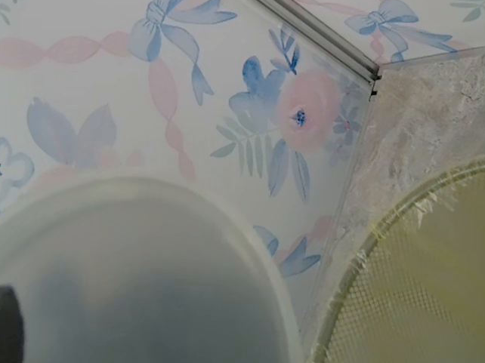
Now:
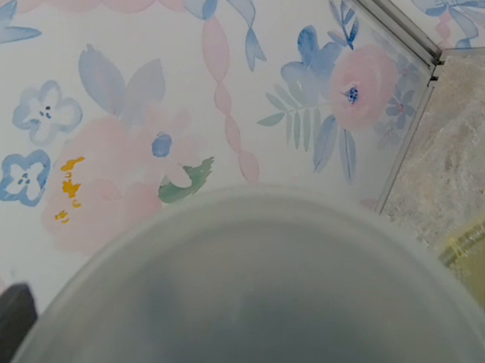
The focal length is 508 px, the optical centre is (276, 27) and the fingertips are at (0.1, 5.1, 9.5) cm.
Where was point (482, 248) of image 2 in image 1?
[397, 229]
